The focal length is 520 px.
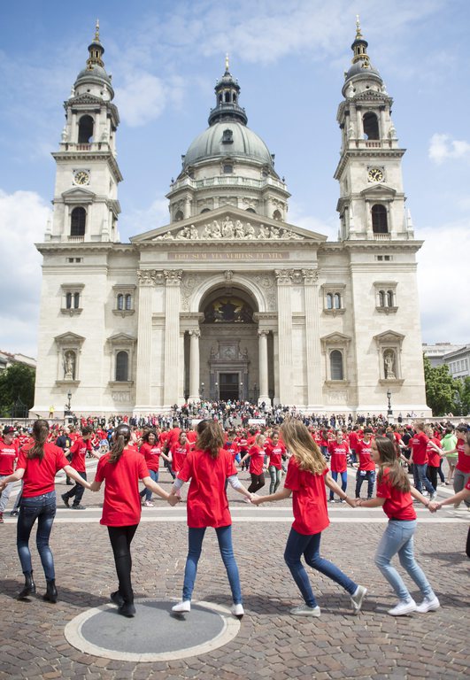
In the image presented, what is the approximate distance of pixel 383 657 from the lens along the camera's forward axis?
456 cm

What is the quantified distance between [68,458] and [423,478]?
12437mm

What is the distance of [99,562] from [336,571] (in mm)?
3793

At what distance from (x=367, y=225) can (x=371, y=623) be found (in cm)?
4479

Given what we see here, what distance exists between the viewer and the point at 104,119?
49.2m

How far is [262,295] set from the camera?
149 ft

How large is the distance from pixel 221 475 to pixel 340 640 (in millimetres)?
1953

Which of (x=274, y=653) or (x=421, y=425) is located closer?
(x=274, y=653)

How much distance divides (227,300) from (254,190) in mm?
16735

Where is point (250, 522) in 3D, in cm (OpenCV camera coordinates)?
(31, 373, 1054)

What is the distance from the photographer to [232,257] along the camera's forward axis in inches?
1785

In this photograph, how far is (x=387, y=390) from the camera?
1698 inches

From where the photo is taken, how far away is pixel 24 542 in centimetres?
619

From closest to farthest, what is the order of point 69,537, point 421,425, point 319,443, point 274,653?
point 274,653 → point 69,537 → point 421,425 → point 319,443

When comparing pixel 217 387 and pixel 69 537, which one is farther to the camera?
pixel 217 387

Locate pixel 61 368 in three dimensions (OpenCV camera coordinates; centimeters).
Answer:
(-1476, 245, 4394)

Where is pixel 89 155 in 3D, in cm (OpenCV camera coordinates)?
(-1341, -1705, 4772)

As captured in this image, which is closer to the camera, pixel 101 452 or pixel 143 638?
pixel 143 638

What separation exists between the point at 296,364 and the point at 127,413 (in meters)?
14.8

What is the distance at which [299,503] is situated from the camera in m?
5.50

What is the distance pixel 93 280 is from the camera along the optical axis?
4525 centimetres

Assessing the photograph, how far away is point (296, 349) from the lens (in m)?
44.0

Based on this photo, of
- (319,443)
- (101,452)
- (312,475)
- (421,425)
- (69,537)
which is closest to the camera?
(312,475)
